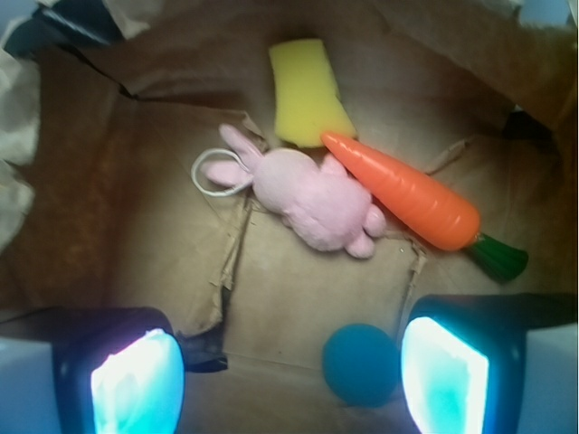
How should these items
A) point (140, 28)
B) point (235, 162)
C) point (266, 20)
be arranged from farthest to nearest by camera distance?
point (235, 162) > point (266, 20) > point (140, 28)

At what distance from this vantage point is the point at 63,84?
14.0 centimetres

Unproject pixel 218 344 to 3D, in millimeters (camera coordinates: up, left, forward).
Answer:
(-76, 35, 182)

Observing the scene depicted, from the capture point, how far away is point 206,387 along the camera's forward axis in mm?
183

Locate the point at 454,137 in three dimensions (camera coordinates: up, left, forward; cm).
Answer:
(4.9, -10.5, 17.0)

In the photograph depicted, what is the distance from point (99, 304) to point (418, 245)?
8.15 inches

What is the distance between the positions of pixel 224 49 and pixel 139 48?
0.05m

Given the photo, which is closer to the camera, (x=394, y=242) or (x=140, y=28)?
(x=140, y=28)

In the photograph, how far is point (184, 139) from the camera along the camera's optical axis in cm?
19.3

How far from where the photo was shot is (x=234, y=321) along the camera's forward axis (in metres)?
0.18

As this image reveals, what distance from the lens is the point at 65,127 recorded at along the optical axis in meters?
0.16

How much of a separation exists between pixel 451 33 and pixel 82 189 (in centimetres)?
21.4

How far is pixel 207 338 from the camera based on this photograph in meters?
0.18

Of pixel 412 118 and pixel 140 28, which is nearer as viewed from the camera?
pixel 140 28

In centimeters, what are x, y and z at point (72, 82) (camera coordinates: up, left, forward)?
(7.2, 10.4, 14.5)

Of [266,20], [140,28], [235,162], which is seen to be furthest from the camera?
[235,162]

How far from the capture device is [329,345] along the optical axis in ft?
0.52

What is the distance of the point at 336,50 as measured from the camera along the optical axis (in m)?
0.16

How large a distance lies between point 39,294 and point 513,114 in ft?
0.95

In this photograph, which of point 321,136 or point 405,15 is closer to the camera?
point 405,15

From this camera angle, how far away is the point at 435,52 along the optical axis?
13.9cm

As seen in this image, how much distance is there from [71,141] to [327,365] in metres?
0.19
